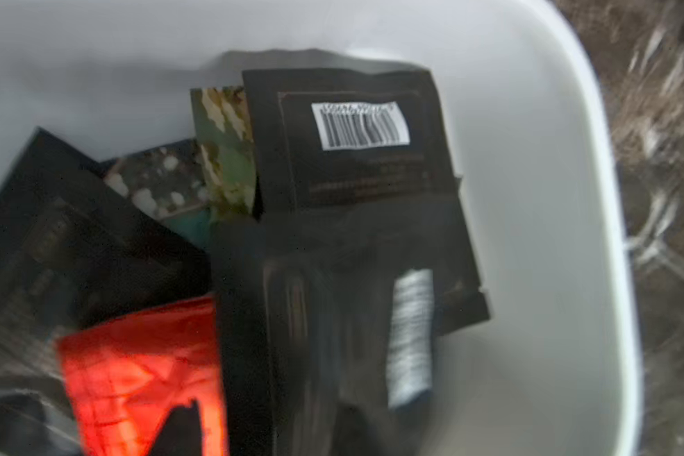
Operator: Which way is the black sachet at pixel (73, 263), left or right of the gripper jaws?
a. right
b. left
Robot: b
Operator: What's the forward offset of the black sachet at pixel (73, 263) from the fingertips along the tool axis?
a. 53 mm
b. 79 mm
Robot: a
